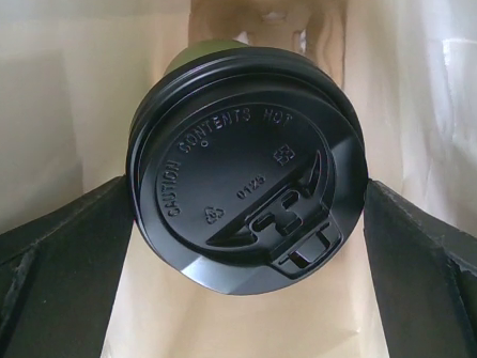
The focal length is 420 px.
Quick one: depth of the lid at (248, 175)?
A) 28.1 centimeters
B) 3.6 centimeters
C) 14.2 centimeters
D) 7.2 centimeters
C) 14.2 centimeters
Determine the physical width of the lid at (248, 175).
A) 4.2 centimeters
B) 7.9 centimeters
B) 7.9 centimeters
